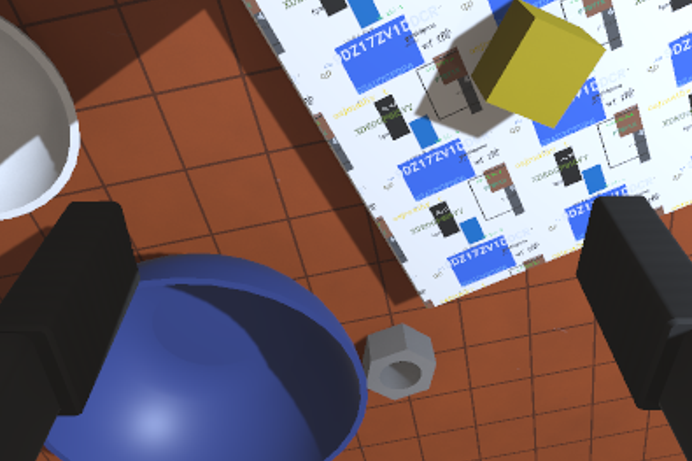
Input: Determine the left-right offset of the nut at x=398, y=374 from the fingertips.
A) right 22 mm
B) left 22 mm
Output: A
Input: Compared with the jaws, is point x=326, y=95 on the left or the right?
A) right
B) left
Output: B
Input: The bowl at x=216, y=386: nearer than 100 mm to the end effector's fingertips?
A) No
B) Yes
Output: A
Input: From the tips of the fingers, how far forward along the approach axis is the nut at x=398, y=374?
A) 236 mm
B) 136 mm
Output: B
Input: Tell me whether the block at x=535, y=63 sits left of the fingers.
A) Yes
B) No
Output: B
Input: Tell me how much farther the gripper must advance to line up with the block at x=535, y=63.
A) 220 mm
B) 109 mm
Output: B
